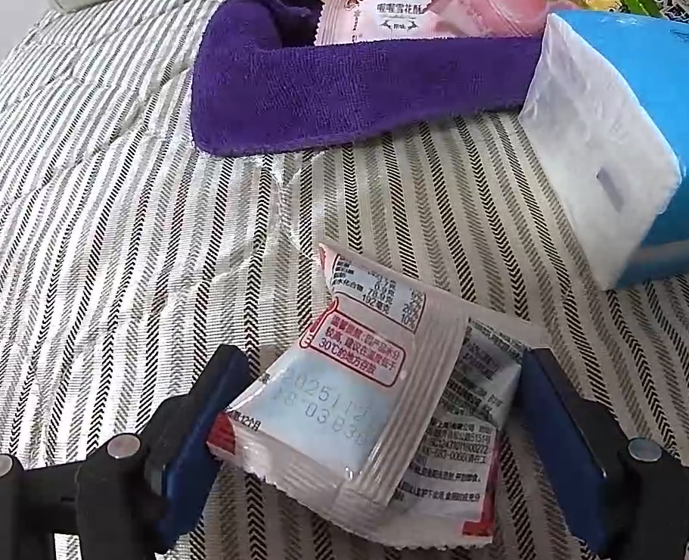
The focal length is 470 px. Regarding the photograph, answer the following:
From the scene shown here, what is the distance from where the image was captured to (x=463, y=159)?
166 mm

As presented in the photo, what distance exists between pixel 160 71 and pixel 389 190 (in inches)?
6.15

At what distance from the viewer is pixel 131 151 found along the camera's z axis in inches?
7.27

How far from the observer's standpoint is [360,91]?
15.6 cm

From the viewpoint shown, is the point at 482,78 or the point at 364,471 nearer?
the point at 364,471

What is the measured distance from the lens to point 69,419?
12.0 cm

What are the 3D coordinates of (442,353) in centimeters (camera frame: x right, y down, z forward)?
(2.2, 1.7, 10.4)

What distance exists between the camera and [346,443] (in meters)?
0.092

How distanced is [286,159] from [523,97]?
0.099 meters

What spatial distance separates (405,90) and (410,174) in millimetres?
31

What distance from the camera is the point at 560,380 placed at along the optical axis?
95 millimetres

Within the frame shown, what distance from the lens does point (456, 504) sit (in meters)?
0.094

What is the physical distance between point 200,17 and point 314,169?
0.176m

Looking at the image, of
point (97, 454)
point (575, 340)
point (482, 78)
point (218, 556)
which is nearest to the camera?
point (97, 454)

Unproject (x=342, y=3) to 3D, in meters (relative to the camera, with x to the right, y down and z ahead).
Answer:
(-0.003, -0.121, 0.179)

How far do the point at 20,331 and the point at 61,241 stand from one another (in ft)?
0.129

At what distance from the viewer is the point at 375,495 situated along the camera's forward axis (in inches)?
3.51

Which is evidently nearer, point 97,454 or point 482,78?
point 97,454

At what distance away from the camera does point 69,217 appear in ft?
0.545

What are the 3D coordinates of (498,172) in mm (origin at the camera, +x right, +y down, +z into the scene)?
(57, -39, 162)

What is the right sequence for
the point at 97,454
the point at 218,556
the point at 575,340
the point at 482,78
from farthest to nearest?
the point at 482,78
the point at 575,340
the point at 218,556
the point at 97,454

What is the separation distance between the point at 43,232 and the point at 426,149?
0.161 metres
